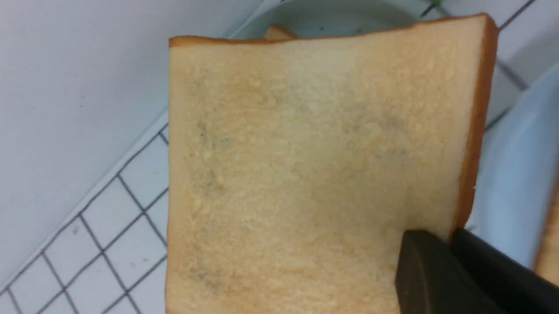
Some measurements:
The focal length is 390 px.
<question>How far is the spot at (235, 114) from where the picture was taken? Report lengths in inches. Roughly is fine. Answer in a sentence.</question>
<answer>From where the picture was taken, the spot at (235, 114) is about 5 in away.</answer>
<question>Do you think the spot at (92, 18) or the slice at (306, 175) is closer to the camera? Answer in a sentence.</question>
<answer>Comparing how far the spot at (92, 18) and the slice at (306, 175) are from the camera, the nearer is the slice at (306, 175).</answer>
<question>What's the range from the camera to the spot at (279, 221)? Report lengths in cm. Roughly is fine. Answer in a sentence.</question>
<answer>From the lens, the spot at (279, 221) is about 12 cm away.</answer>
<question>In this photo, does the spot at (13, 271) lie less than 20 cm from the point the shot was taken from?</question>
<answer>No</answer>
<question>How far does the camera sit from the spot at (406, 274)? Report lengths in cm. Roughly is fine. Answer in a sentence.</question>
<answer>The camera is separated from the spot at (406, 274) by 11 cm.</answer>
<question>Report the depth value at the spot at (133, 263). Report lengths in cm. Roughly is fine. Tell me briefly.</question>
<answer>The spot at (133, 263) is at a depth of 31 cm.</answer>
